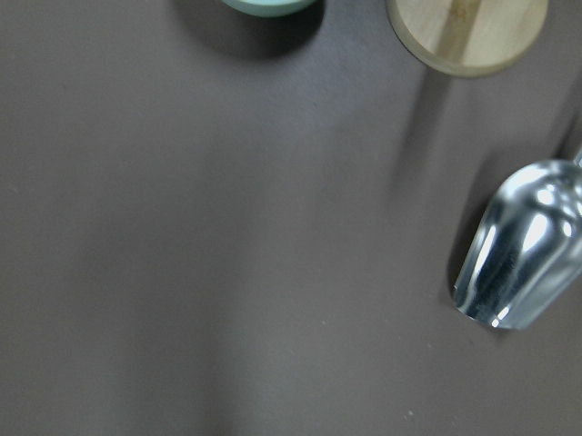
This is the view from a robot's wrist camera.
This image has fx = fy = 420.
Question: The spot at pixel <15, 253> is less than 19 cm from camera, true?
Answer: No

